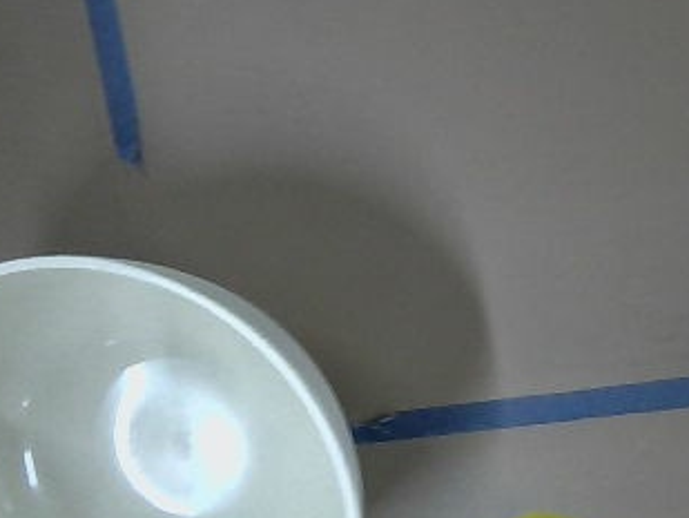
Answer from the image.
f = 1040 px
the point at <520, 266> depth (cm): 31.9
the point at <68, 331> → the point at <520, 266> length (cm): 13.6
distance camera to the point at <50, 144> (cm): 34.7
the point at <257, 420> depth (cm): 33.8
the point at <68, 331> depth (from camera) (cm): 31.3
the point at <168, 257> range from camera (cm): 34.6
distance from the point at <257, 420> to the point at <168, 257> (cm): 6.0
